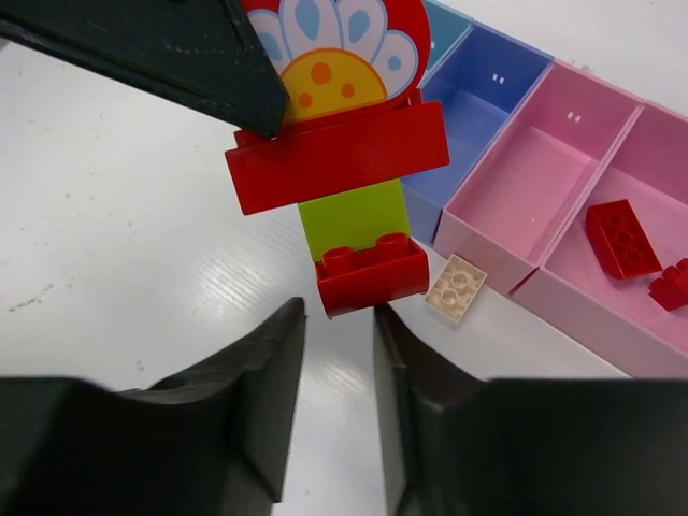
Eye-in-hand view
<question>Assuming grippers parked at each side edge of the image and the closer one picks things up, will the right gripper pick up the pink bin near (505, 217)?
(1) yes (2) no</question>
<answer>1</answer>
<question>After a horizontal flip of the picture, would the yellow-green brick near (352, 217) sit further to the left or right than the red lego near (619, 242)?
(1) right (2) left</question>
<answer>1</answer>
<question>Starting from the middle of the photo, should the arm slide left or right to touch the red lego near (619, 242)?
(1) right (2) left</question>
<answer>1</answer>
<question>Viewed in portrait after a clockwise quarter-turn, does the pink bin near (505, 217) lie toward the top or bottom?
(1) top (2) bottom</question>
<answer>2</answer>
